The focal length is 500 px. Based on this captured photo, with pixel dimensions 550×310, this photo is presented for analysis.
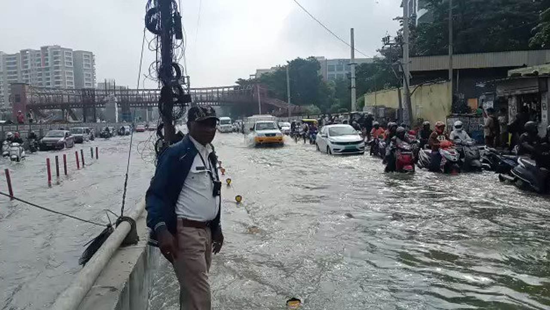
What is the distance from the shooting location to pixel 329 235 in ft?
25.5

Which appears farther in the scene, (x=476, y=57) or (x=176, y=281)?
(x=476, y=57)

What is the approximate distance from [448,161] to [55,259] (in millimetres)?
10366

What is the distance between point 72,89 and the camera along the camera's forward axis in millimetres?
77000

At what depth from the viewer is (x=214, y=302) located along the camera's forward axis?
5234 mm

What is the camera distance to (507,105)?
1967cm

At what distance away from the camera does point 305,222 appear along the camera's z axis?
28.8ft

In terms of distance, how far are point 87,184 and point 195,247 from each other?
14990mm

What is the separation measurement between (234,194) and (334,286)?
24.4ft

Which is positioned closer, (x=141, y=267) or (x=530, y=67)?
(x=141, y=267)

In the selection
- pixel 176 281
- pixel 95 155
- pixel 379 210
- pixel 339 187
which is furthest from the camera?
pixel 95 155

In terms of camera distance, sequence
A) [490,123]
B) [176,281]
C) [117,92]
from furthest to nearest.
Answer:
[117,92]
[490,123]
[176,281]

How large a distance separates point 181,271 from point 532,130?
30.0 ft

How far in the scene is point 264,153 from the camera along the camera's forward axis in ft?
86.7

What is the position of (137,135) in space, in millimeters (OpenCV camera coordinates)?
(-17145, -2434, 62656)

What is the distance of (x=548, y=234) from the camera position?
7.29 metres

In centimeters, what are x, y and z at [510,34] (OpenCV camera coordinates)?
(1833, -939, 3922)

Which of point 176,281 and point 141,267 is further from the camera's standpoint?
point 176,281

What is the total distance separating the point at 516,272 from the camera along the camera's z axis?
5637 mm

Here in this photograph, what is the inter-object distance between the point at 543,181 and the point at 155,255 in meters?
7.95

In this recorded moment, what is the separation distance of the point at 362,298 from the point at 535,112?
15.1 metres

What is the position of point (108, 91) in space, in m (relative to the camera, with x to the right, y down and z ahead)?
(-23.88, -9.01, 72.00)

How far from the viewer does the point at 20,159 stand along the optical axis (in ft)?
91.1
